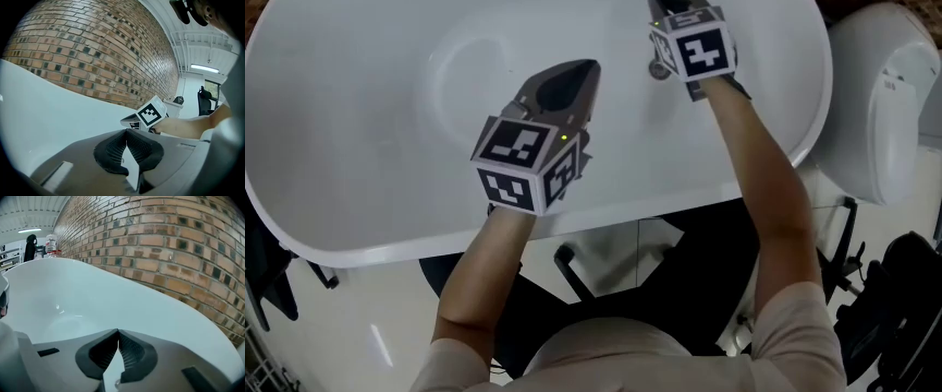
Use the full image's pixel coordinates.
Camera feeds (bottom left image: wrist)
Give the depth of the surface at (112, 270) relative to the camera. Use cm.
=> Estimated at 41.6 centimeters.
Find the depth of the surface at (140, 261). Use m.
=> About 0.309 meters.
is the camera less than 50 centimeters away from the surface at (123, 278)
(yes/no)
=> Yes
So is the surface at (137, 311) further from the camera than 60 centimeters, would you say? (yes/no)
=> No
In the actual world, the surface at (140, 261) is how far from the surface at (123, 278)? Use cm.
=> Estimated: 12.3 centimeters.
